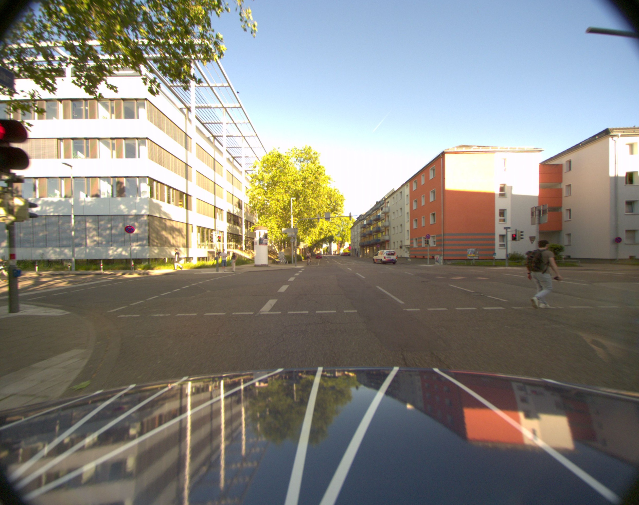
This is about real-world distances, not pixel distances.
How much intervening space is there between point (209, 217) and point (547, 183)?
143 feet

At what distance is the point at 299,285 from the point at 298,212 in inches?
964

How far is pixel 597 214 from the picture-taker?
22.4 metres

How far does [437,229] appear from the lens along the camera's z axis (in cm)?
2629

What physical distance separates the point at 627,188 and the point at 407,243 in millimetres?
21317

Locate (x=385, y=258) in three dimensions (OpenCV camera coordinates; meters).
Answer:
(7.89, 0.43, 27.33)

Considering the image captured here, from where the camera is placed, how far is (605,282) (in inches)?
454

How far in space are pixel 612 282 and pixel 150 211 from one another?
33625 mm

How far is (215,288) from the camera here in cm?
985

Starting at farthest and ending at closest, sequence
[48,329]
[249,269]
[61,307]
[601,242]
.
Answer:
[601,242] → [249,269] → [61,307] → [48,329]

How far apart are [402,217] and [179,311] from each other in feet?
120

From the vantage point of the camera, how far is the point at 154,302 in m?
7.44

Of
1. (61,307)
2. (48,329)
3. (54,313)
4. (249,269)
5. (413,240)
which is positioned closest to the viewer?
(48,329)

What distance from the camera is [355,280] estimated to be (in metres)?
12.1

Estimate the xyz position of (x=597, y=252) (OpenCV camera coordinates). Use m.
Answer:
(27.65, -0.26, 22.42)

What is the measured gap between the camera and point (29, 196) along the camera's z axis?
2533 cm

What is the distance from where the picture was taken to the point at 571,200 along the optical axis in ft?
81.8

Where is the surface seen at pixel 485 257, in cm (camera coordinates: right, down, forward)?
(1790, 24, 2433)

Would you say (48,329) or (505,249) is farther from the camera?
(505,249)

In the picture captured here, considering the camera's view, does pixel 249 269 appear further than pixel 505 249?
No

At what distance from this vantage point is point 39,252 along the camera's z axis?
2184cm

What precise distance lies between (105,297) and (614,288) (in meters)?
20.8

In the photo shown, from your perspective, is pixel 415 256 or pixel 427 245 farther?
pixel 415 256
